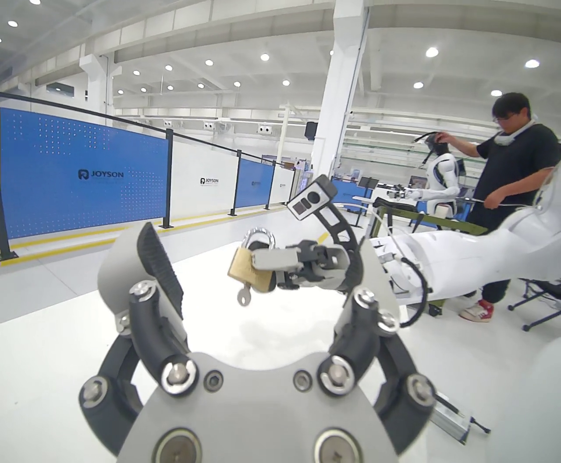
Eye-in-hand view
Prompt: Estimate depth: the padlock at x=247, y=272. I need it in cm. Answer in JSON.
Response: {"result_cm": 20.6}

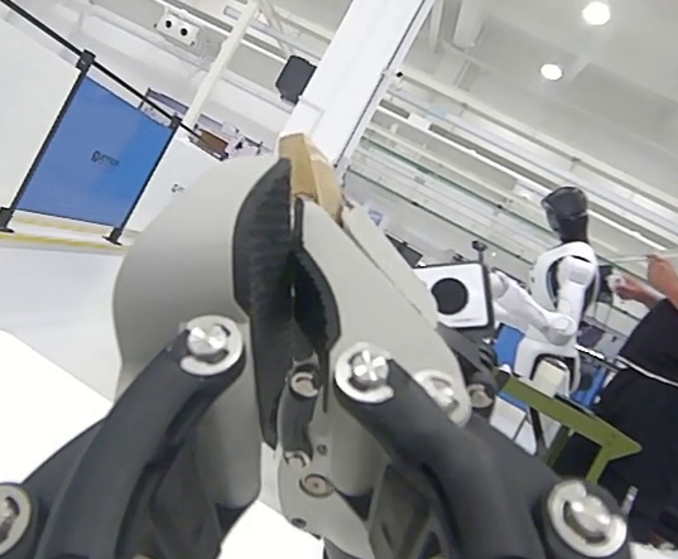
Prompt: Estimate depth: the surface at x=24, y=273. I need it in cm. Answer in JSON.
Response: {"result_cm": 284.8}

